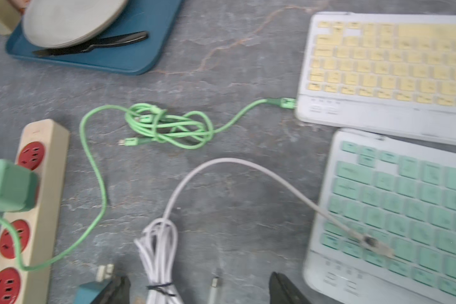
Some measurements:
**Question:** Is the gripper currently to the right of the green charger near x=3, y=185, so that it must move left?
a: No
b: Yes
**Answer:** b: Yes

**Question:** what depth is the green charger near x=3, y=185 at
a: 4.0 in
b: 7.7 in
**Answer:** b: 7.7 in

